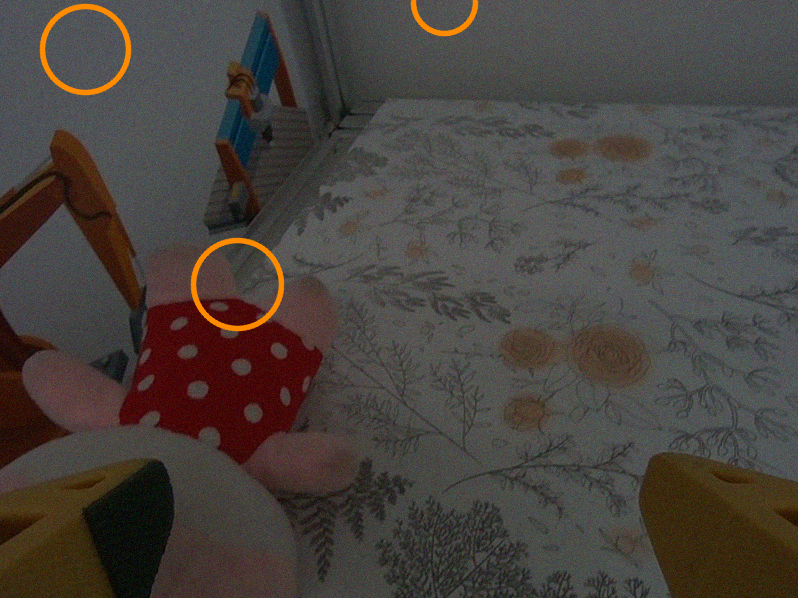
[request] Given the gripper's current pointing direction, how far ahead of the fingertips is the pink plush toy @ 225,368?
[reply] approx. 10.2 cm
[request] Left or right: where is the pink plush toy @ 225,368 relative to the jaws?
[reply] left
